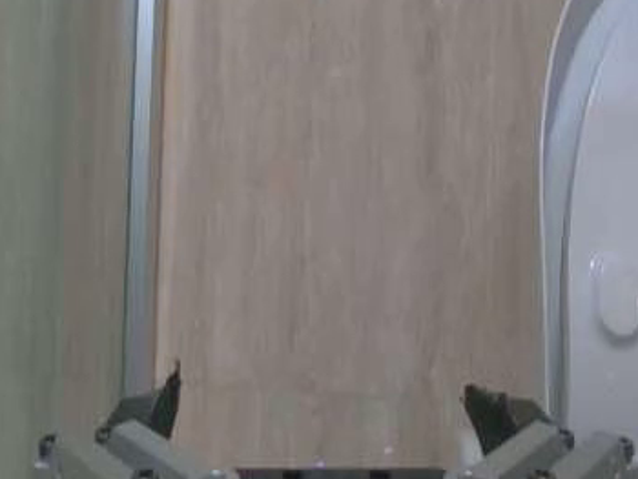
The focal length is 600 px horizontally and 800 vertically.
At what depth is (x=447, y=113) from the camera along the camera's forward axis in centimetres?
75.8

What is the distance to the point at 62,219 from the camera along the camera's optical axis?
57.5cm

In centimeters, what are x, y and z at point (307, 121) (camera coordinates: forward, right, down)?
(75.7, -1.7, -11.5)

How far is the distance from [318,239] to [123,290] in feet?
0.786

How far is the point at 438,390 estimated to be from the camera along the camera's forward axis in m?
0.732

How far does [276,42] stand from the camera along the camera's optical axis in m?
0.766

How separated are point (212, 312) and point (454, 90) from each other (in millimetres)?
373

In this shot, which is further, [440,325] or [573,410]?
[440,325]

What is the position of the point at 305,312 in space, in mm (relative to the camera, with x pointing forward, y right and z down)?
(734, -19, 67)

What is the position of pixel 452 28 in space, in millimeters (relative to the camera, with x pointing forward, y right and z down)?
(767, 173, -207)

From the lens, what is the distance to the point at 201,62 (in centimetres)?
76.3

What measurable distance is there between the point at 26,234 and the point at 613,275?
45.6cm

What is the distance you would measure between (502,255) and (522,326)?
0.071m

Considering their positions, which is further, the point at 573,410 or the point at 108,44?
the point at 108,44

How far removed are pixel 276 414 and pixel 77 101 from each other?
35.3 cm

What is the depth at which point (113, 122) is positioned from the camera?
0.683 metres

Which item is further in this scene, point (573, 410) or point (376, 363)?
point (376, 363)

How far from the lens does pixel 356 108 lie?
75.9cm

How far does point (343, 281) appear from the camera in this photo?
0.738m

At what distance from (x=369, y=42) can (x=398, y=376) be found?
1.052ft

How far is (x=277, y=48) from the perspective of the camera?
76.5 cm
